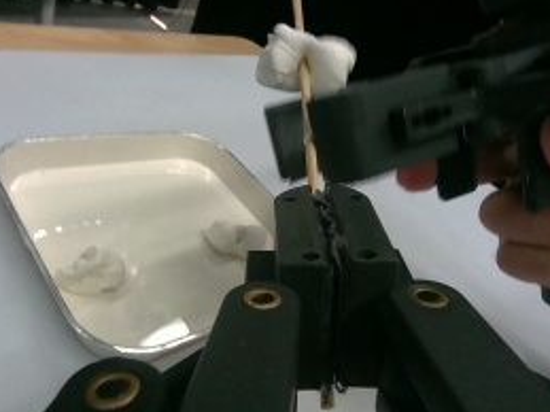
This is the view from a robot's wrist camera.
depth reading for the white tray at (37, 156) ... 255 millimetres
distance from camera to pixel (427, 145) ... 122 millimetres
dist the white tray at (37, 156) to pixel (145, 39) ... 321 millimetres
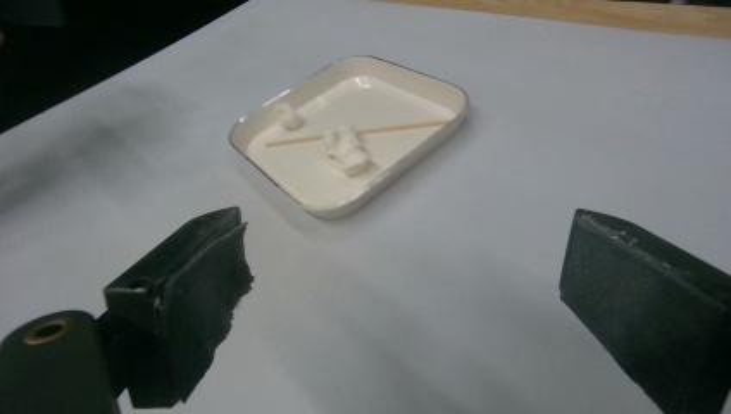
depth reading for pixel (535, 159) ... 242 millimetres
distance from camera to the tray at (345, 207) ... 235 millimetres
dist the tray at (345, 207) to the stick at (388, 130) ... 87 millimetres
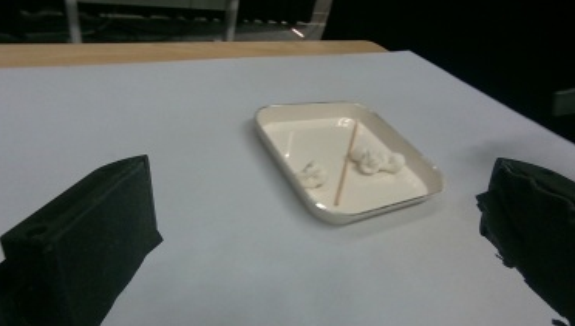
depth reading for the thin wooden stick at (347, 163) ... 324 millimetres
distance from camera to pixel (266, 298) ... 201 millimetres
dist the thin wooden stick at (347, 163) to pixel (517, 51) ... 764 millimetres
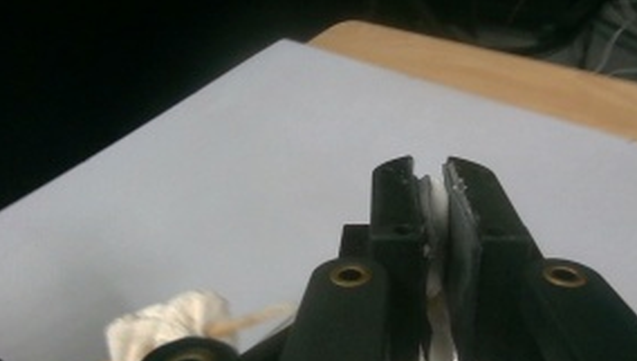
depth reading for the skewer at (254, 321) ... 294 millimetres
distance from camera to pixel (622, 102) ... 368 millimetres
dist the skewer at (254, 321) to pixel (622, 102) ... 329 millimetres
